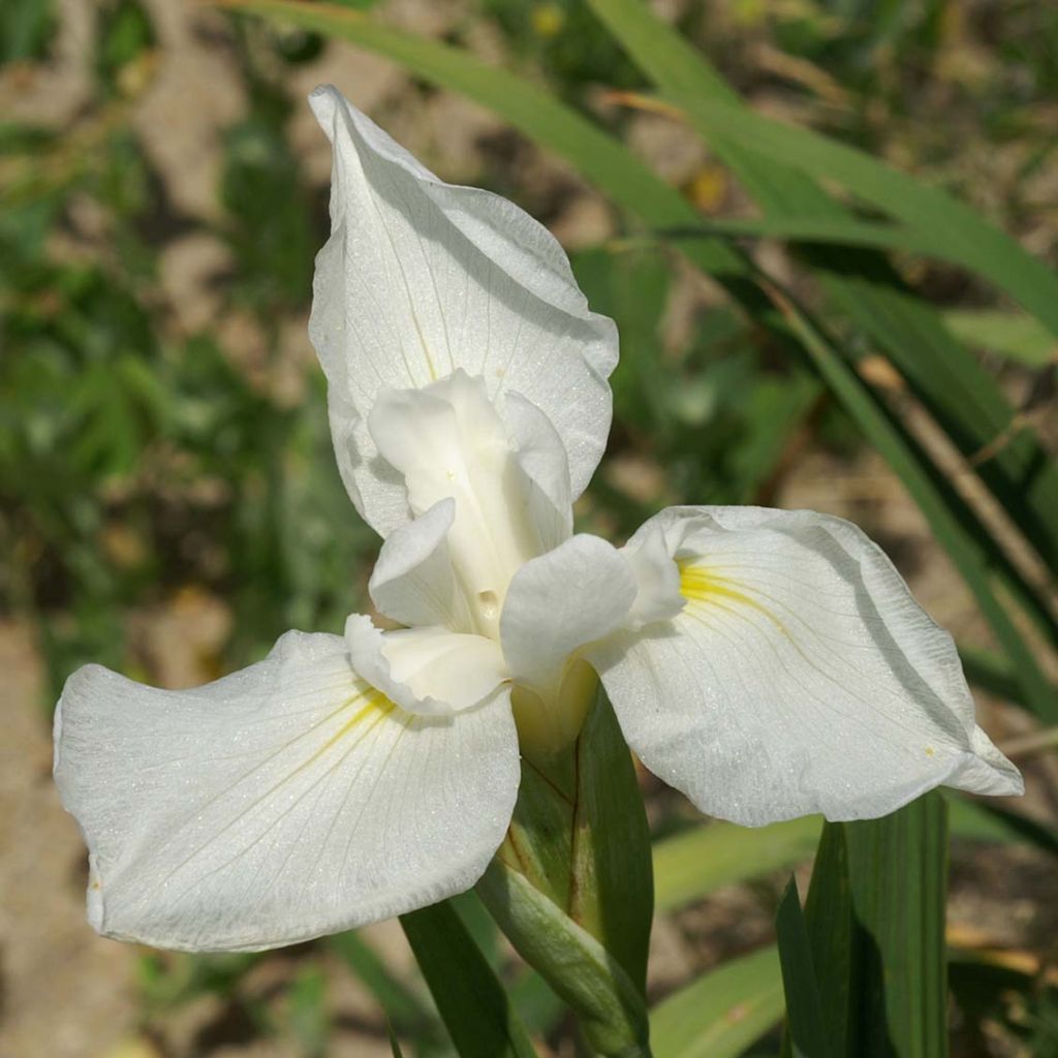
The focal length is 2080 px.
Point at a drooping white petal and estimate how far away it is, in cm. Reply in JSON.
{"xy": [274, 800], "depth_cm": 21.7}
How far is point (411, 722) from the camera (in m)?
0.228
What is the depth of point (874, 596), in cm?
22.2
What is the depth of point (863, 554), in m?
0.223
